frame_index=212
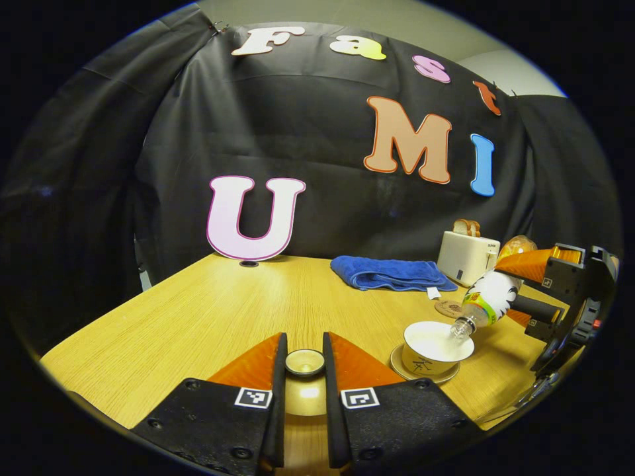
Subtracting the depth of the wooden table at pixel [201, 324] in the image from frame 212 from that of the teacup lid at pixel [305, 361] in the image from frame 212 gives -5.2 inches.
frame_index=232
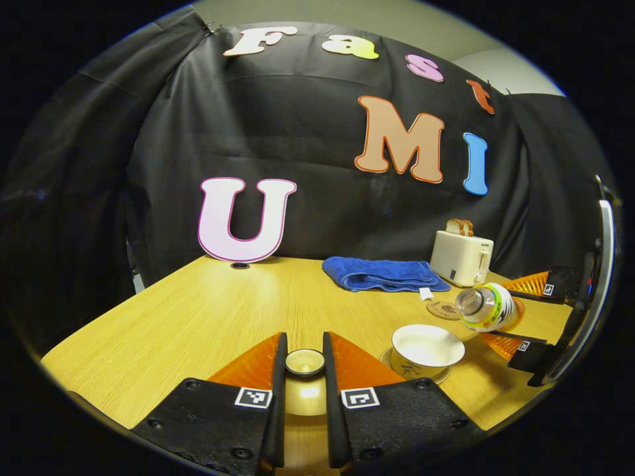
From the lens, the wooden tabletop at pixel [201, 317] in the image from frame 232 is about 10.5 inches away.
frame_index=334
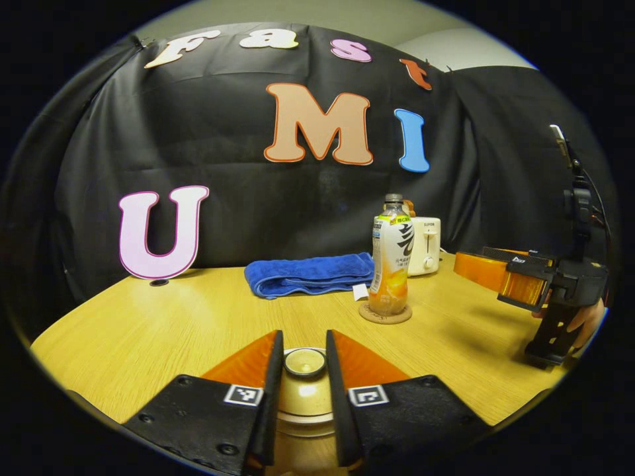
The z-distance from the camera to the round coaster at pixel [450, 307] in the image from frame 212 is 14.3 inches.
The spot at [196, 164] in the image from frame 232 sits 22.0 inches from the camera.
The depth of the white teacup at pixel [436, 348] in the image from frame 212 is 6.1 inches.
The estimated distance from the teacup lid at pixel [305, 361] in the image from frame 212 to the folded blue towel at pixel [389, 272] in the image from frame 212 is 18.0 inches.
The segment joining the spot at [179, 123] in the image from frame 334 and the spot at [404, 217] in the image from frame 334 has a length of 25.6 inches.
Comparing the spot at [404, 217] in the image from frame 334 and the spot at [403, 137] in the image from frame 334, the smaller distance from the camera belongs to the spot at [404, 217] in the image from frame 334.
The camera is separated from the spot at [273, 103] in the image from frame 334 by 19.7 inches.
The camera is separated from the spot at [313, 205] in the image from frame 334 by 24.9 inches.
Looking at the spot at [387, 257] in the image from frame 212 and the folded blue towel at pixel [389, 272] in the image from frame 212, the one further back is the spot at [387, 257] in the image from frame 212.
